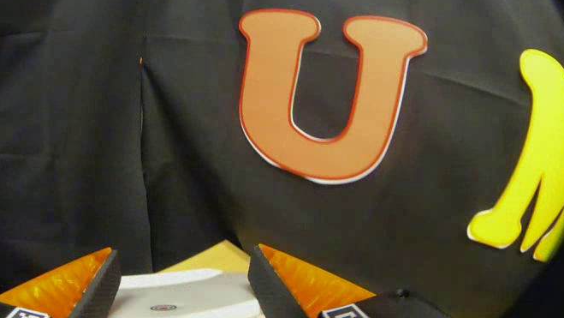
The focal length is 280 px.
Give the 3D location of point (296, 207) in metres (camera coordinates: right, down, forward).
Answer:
(0.028, 0.093, 0.463)

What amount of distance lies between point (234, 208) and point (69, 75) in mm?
505

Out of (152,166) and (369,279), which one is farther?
(152,166)

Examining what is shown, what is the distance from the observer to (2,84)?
13.64 inches

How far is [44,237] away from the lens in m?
0.567

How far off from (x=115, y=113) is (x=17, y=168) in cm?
33.0

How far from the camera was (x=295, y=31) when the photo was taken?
0.389 m

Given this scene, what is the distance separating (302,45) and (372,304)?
39.7cm

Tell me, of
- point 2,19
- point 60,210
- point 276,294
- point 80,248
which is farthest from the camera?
point 80,248

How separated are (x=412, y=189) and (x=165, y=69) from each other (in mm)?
542

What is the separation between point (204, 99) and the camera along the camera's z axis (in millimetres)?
508

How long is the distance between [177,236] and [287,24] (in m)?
0.670

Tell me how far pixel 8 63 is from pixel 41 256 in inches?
27.60

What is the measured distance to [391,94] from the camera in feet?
1.139

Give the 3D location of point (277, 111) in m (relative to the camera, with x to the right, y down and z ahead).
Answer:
(-0.005, -0.085, 0.438)

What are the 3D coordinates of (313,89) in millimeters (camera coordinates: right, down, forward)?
(52, -116, 402)

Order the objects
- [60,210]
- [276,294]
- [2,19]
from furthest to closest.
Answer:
[60,210], [2,19], [276,294]

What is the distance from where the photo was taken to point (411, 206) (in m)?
0.359

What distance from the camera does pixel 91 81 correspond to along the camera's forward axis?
482 mm

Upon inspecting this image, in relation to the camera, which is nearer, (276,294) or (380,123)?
(276,294)

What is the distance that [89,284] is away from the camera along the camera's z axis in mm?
87

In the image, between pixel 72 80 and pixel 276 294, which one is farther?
pixel 72 80

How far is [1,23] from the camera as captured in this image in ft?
0.903
